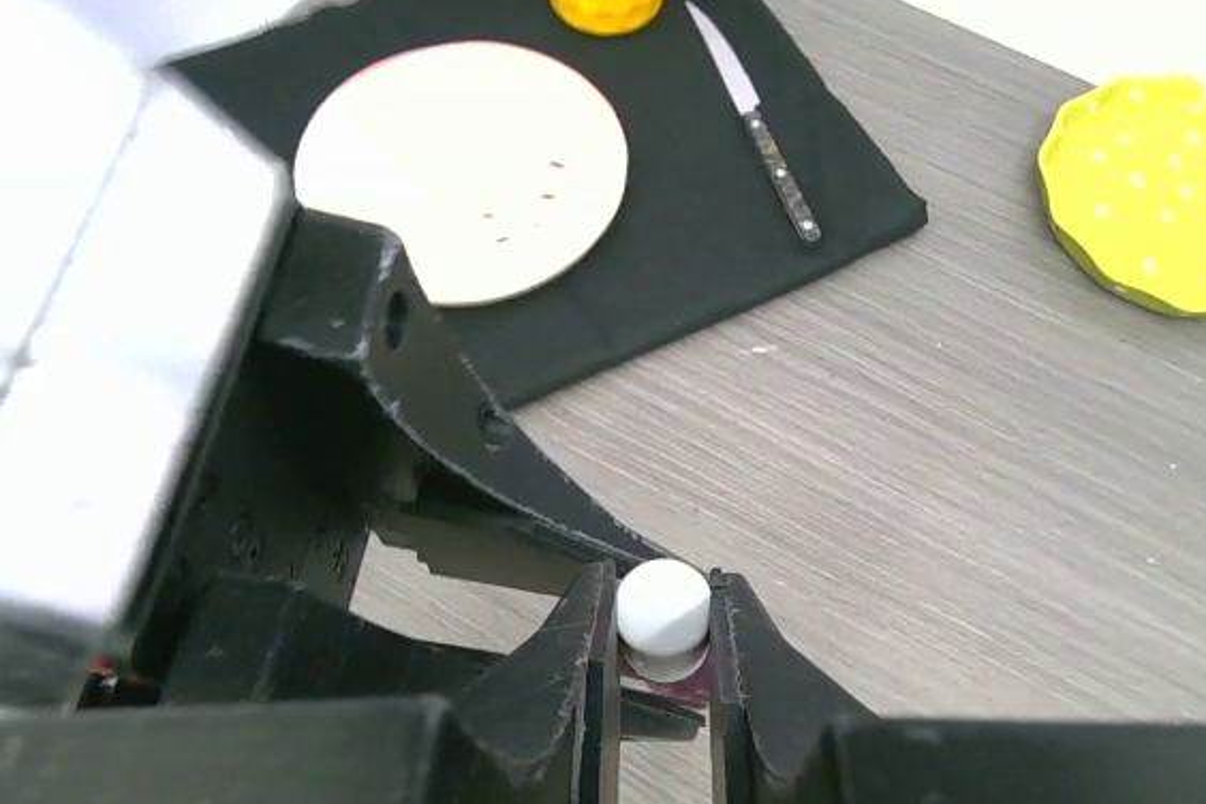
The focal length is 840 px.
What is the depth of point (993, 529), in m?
0.469
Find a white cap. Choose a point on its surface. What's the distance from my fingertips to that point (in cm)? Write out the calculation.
Where the fingertips would meet: pixel (671, 596), depth: about 14.9 cm
White cap: pixel (663, 593), depth: about 12.8 cm
Ahead = object depth - fingertip depth = 12.8 - 14.9 = -2.1 cm
Right of the fingertips: about -0.1 cm
Down from the fingertips: about -0.3 cm
Distance = sqrt(ahead^2 + right^2 + down^2) = sqrt((-2.1)^2 + (-0.1)^2 + (-0.3)^2) = 2.1 cm
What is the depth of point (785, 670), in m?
0.097
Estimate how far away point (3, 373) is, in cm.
8.1
